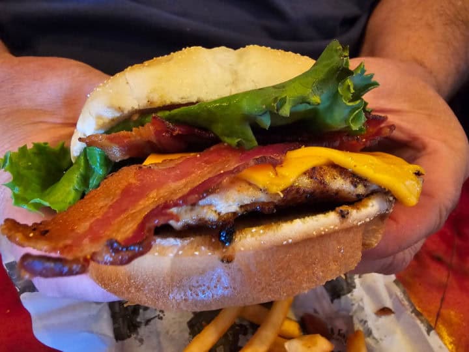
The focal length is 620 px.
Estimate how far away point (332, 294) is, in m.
0.334
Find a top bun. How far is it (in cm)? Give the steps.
Pixel: (184, 82)
Edge pixels: (81, 113), (311, 58)
Apparent size = √((311 - 81)² + (113 - 58)²) = 236 px
Physical size ≈ 9.2 cm
Distance = focal length × physical size / apparent size = 620 × 9.2 / 236 = 24.2 cm
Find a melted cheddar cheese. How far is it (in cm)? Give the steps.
Pixel: (348, 160)
Edge pixels: (145, 160), (423, 174)
Apparent size = √((423 - 145)² + (174 - 160)²) = 278 px
Physical size ≈ 9.9 cm
Distance = focal length × physical size / apparent size = 620 × 9.9 / 278 = 22.1 cm
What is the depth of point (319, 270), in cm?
22.9
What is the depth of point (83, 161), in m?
0.257
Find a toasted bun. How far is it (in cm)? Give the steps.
Pixel: (251, 261)
Edge pixels: (107, 289), (381, 229)
Apparent size = √((381 - 107)² + (289 - 229)²) = 280 px
Physical size ≈ 9.9 cm
Distance = focal length × physical size / apparent size = 620 × 9.9 / 280 = 21.9 cm
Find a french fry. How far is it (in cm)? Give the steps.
Pixel: (261, 315)
Edge pixels: (242, 309), (301, 334)
Apparent size = √((301 - 242)² + (334 - 309)²) = 64 px
Physical size ≈ 3.2 cm
Distance = focal length × physical size / apparent size = 620 × 3.2 / 64 = 31.0 cm
